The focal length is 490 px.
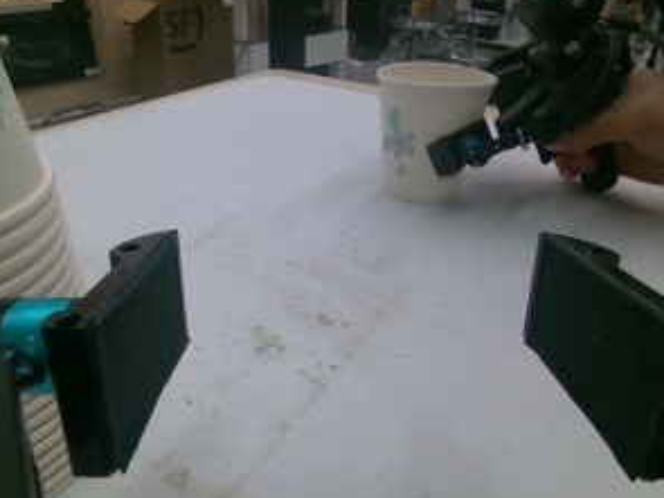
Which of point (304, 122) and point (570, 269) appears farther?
point (304, 122)

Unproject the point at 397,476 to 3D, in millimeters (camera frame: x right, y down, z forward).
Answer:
(22, 77, 165)

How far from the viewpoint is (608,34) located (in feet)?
0.969

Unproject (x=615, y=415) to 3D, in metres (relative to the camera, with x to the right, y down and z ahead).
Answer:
(0.047, 0.028, 0.082)

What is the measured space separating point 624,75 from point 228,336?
27.2 centimetres

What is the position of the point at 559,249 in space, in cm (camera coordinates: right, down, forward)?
(4.5, 0.0, 9.8)

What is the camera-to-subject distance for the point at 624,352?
0.261 feet

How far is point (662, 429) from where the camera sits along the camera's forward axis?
0.238 ft

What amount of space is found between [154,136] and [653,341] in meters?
0.429

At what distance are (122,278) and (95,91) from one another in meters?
2.937

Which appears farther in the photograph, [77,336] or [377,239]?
[377,239]

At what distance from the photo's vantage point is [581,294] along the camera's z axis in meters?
0.091

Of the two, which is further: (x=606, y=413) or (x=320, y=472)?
(x=320, y=472)

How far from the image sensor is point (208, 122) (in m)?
0.471

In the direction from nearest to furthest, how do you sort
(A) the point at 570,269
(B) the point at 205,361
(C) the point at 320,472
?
(A) the point at 570,269
(C) the point at 320,472
(B) the point at 205,361

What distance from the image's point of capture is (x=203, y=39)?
2.479 m

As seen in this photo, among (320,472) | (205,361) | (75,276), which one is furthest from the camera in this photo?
(205,361)

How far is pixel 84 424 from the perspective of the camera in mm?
69

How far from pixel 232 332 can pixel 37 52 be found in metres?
2.738

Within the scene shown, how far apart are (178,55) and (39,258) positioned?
258.1 centimetres

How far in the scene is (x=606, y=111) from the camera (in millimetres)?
300

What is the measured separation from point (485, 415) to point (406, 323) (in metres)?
0.057

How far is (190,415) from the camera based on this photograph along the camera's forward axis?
18.0cm
